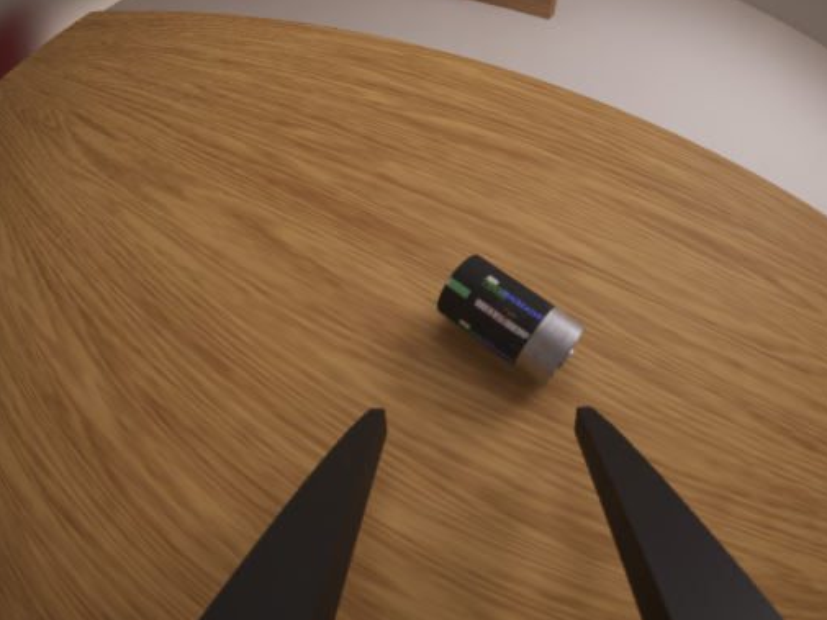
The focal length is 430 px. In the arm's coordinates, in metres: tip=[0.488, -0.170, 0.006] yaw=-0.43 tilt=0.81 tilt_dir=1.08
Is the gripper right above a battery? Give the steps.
Battery: at (510, 318)
Going straight down, the gripper lands at: (476, 434)
Gap right in the picture ≈ 0.011 m
Gap up in the picture ≈ 0.043 m
Picture right, in the arm's axes = (cos(yaw), sin(yaw)) = (cos(-0.43), sin(-0.43)) = (0.909, -0.417)
Picture up, in the arm's axes = (-sin(yaw), cos(yaw)) = (0.417, 0.909)
Move = gap right × picture right + gap up × picture up = 0.011 × (0.909, -0.417) + 0.043 × (0.417, 0.909) = (0.028, 0.034) m
Goal = tip + move = (0.488, -0.170) + (0.028, 0.034) = (0.516, -0.136) m
Length of the move = √(0.028² + 0.034²) = 0.044 m
Lined up (within 0.02 m)? 0.044 ≥ 0.02, so no
